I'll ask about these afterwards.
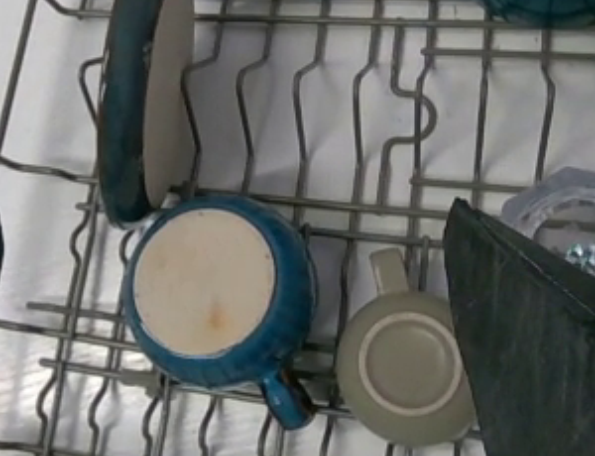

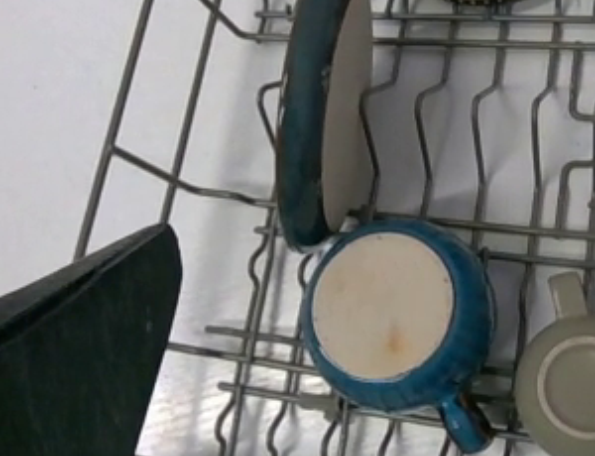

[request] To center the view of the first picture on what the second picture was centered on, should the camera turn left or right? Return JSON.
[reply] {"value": "left"}
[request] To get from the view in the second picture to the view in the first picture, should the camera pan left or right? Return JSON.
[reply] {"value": "right"}
